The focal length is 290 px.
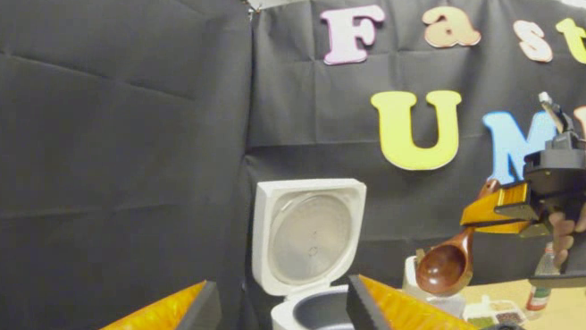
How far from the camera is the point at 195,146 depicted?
3.151 feet

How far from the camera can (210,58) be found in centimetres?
103.7

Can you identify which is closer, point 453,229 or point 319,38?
point 453,229

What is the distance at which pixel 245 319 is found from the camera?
1.093 m

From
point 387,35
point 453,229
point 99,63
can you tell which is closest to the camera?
point 99,63

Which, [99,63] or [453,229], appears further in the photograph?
[453,229]

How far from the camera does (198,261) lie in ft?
3.052

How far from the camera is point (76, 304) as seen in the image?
50.2 centimetres

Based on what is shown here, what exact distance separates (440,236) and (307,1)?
138.2cm

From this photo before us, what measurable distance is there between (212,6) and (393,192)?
114.7cm

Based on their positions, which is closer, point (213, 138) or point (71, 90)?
point (71, 90)

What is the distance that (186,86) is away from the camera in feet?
3.030

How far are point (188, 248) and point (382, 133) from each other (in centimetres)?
84.1

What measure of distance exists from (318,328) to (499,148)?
0.927 meters

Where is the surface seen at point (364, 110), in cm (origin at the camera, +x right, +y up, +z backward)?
(28.2, 23.9, -106.6)

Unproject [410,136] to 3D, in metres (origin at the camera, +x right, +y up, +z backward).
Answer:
(0.436, 0.118, -0.987)

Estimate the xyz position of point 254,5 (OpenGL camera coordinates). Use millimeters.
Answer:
(-208, 1025, -1374)

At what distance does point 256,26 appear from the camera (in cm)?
131.7

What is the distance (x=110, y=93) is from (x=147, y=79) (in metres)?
0.155

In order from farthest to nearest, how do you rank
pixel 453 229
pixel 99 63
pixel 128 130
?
pixel 453 229 → pixel 128 130 → pixel 99 63

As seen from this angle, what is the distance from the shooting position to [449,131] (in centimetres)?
93.8

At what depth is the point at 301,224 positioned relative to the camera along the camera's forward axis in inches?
20.97

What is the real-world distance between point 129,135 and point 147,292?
55.3 cm
